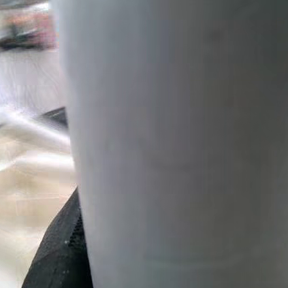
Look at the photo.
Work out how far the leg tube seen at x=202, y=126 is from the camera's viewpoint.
about 4.6 centimetres

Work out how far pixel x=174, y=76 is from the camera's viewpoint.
about 4.3 centimetres

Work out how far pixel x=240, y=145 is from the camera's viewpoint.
about 4.6 centimetres

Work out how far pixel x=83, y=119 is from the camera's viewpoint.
about 5.5 centimetres

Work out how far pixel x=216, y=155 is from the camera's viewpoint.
about 4.7 centimetres

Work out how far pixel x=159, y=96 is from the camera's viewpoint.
about 4.5 centimetres

